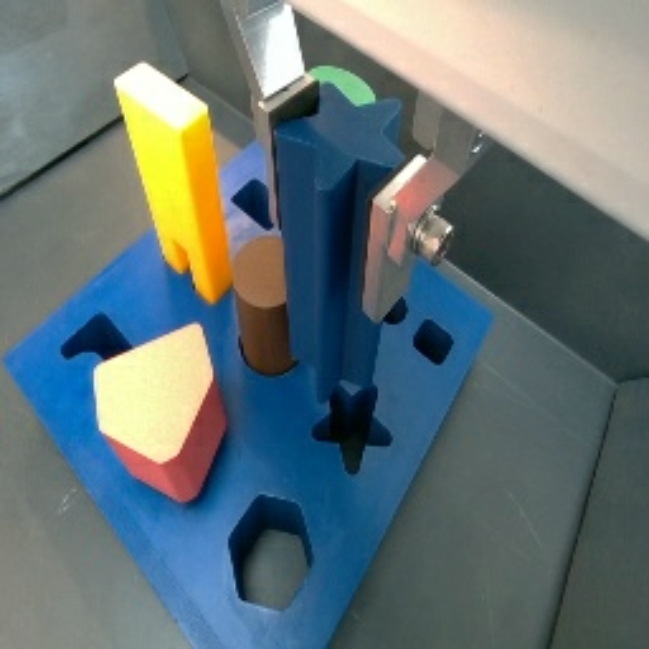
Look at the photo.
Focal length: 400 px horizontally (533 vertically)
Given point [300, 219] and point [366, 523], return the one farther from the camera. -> The farther one is point [366, 523].
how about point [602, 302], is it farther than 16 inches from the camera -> no
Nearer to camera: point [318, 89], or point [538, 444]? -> Point [318, 89].
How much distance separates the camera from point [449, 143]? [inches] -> Approximately 3.7 inches.
